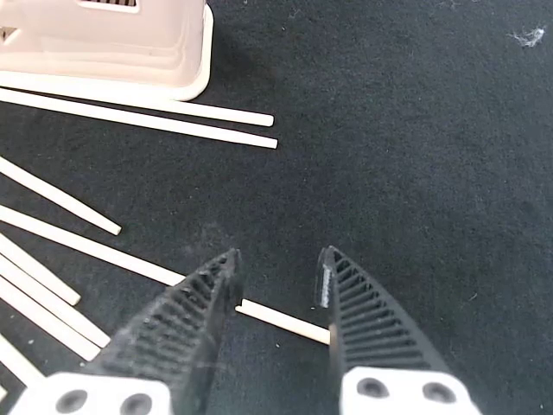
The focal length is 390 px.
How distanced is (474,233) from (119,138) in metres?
0.19

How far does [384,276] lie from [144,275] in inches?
4.43

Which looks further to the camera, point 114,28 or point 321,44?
point 321,44

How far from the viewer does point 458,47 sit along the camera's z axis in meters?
0.24

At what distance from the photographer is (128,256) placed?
17.7 cm

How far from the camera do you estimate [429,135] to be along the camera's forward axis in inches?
8.67

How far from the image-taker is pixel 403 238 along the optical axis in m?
0.20

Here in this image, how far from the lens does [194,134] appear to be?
20.1 centimetres

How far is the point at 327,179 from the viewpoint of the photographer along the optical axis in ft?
0.66

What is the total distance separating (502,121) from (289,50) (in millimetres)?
131

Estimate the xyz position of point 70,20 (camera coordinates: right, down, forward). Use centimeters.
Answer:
(-8.0, -7.2, 15.7)

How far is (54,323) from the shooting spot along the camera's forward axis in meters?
0.16

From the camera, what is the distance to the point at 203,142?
0.20 metres

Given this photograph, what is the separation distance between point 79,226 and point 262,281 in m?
0.09

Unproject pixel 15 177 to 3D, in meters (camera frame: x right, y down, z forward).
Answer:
(-0.119, -0.011, 0.182)

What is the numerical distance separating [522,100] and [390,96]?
3.27 inches

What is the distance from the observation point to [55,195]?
0.596ft

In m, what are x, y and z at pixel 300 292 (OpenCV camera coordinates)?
(0.013, 0.042, 0.182)

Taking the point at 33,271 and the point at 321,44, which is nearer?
the point at 33,271

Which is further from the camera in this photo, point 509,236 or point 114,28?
point 509,236
